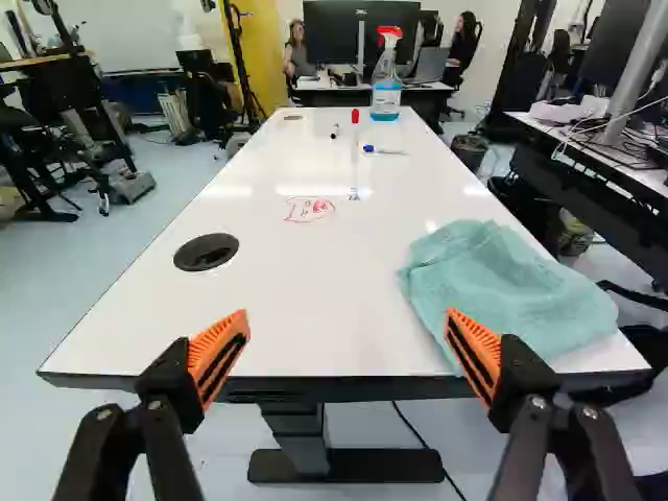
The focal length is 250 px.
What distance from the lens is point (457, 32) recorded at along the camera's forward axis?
358.3 cm

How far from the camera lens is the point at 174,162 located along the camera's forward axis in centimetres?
268.4

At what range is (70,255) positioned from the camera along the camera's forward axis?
1.524 m

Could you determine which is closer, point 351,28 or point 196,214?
point 196,214

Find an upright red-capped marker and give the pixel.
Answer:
[355,137]

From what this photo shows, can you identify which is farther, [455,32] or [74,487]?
[455,32]

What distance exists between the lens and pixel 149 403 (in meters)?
0.101

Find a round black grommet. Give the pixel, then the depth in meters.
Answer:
[206,252], 0.305 meters

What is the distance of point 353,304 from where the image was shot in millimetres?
253

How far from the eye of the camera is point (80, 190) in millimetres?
2213

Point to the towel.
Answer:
(506,287)

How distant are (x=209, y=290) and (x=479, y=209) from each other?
0.456m

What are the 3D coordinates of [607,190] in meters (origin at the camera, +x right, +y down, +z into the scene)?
(0.701, -0.186, 0.641)

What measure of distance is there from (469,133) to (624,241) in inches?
138.29

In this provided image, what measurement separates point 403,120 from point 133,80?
4.997 meters

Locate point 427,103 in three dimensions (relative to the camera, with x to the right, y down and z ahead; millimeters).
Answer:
(699, -1309, 2066)

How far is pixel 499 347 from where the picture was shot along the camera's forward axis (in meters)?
0.126

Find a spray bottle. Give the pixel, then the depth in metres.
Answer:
[385, 88], 0.868 metres

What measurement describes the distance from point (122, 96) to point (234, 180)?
5.301 metres

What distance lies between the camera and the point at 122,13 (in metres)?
3.191

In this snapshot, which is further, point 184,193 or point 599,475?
point 184,193
